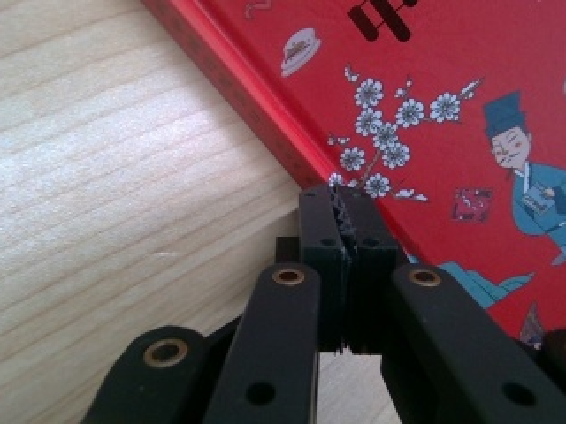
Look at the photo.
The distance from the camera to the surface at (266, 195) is 10cm.
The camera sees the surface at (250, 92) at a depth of 9cm.
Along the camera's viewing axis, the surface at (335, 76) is 10cm out.
